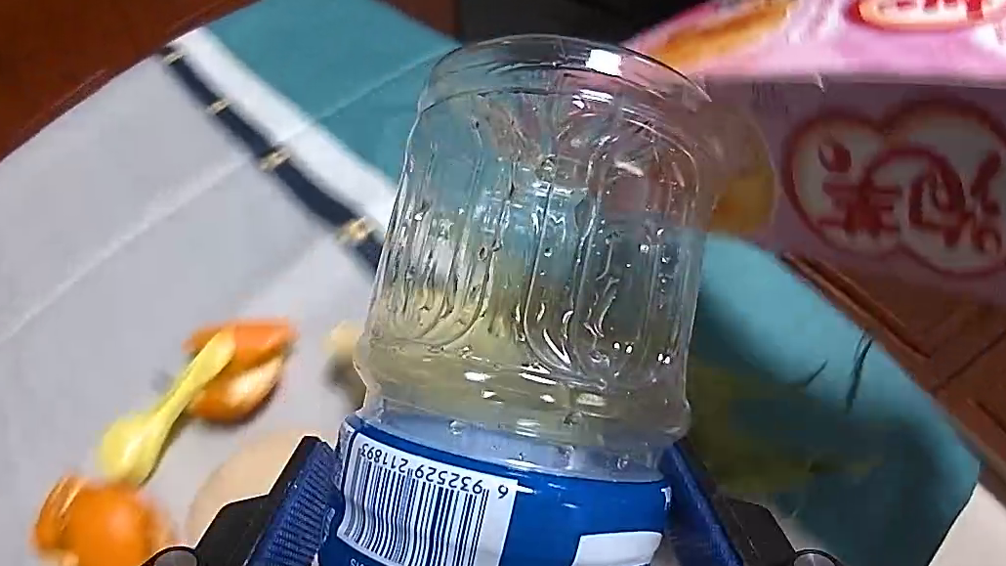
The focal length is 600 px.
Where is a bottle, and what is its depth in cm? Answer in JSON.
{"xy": [522, 349], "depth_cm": 9.2}
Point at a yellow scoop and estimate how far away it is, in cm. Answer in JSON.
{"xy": [131, 447], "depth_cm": 23.6}
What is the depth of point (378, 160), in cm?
35.3
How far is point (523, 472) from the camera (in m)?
0.08
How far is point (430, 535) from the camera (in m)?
0.08
